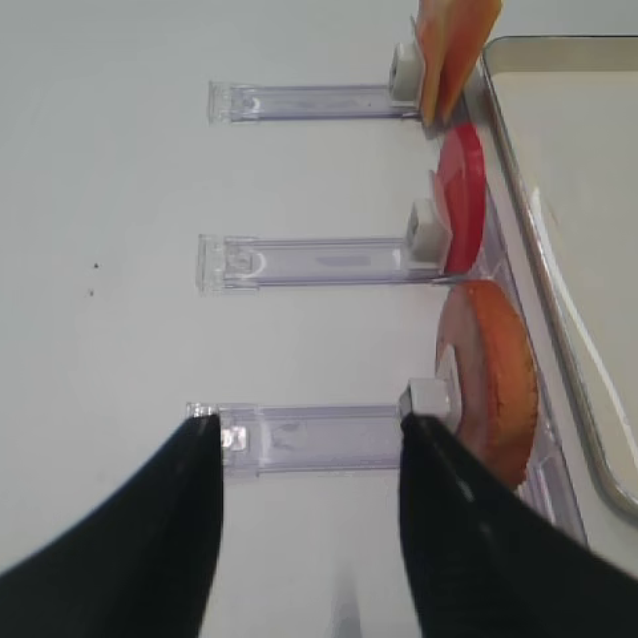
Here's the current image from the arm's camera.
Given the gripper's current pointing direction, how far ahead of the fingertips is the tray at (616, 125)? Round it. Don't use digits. thirty-seven centimetres
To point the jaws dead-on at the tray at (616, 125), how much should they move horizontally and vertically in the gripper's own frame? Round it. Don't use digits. right by twenty-two centimetres, then up by one centimetre
